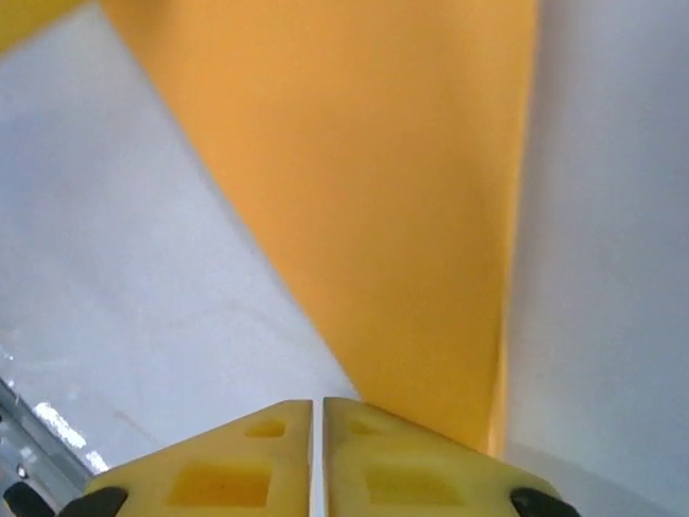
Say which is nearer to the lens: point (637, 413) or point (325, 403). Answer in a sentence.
Pretty sure it's point (637, 413).

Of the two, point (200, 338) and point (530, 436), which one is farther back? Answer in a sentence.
Point (200, 338) sits farther back.

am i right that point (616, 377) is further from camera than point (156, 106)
no

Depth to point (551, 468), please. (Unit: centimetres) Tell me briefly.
7.9 centimeters.

